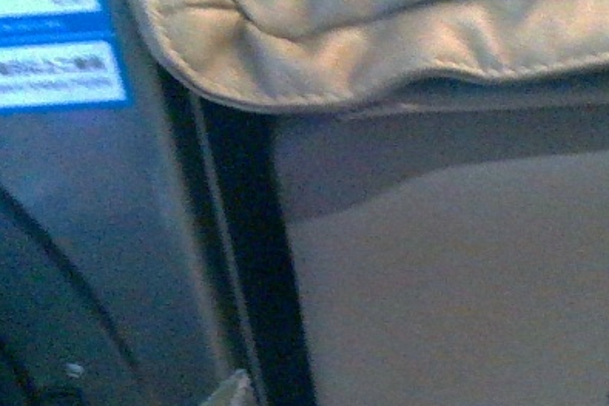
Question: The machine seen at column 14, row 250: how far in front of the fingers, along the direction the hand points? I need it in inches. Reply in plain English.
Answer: 5.4 inches from the fingertips.

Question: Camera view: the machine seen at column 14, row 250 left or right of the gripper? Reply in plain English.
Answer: Going by the photo, left.

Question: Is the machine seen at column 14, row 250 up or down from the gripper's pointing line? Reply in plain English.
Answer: It's down in the gripper's frame.

